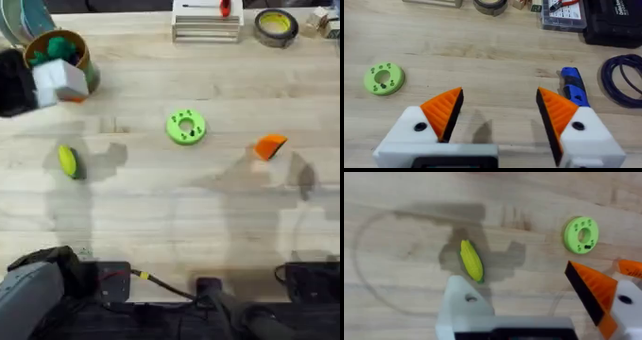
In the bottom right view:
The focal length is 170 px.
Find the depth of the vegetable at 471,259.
33 centimetres.

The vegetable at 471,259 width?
4 centimetres.

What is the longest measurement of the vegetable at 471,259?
10 centimetres.

